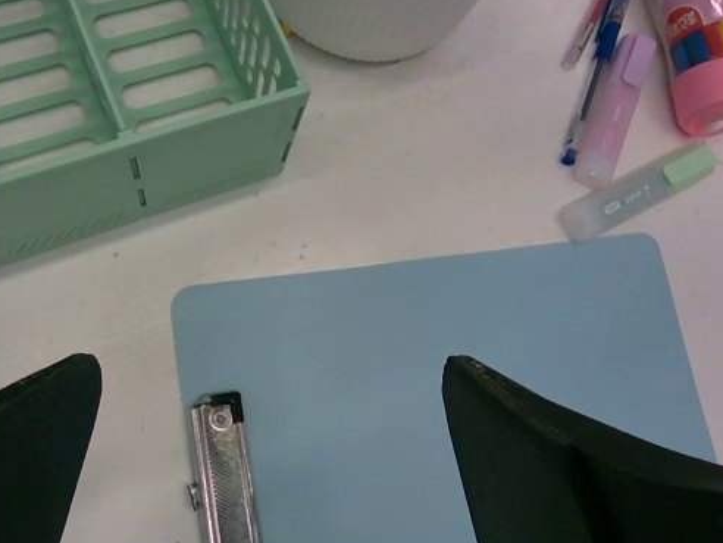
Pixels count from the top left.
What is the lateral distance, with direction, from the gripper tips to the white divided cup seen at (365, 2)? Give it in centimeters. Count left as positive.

-4.3

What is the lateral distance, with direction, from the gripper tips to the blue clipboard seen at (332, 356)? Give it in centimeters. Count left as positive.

-2.8

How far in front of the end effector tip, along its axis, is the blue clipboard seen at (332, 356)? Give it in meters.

0.097

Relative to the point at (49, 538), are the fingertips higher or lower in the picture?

higher

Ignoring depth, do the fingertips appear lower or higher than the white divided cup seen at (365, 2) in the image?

lower

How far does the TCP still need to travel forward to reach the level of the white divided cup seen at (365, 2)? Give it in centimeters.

21.7

